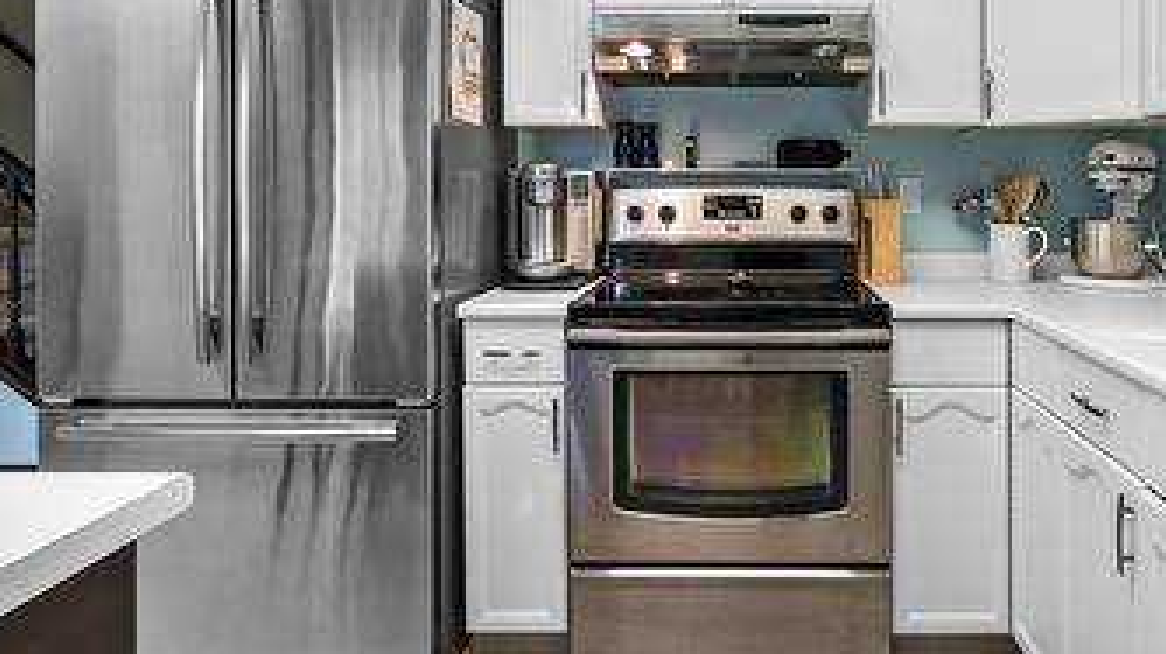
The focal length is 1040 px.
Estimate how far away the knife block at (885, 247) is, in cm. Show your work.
Edges: (882, 197), (884, 286)
Physical size ≈ 27.9 cm
Size in pixels = √((884 − 882)² + (286 − 197)²) = 89 px
Distance from the camera = focal length × physical size ÷ size in pixels = 1040 × 27.9 ÷ 89 = 326.0 cm
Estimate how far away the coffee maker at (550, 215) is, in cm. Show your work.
Edges: (555, 164), (555, 281)
Physical size ≈ 35.2 cm
Size in pixels = 281 − 164 = 117 px
Distance from the camera = focal length × physical size ÷ size in pixels = 1040 × 35.2 ÷ 117 = 312.9 cm
